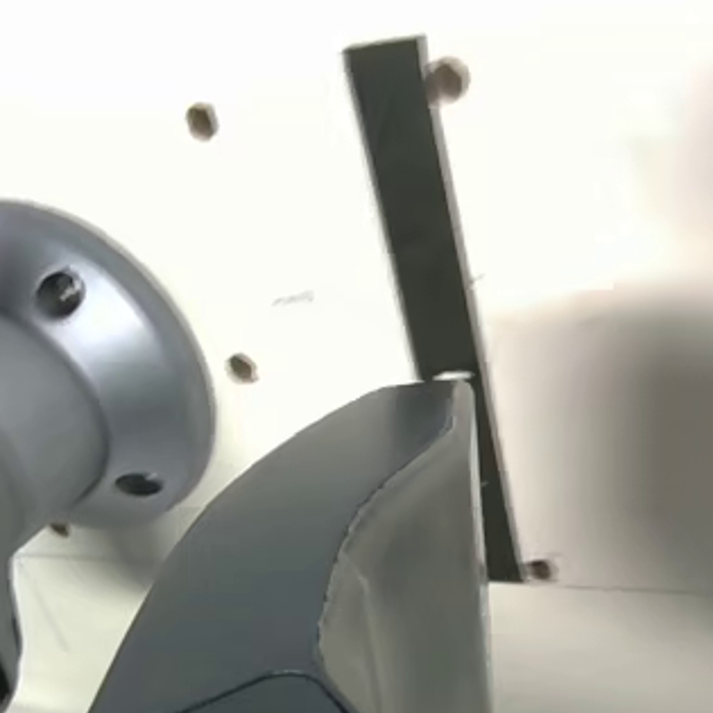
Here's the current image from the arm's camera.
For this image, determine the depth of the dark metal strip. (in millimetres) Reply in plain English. From the look of it, the dark metal strip is 202 millimetres from the camera.
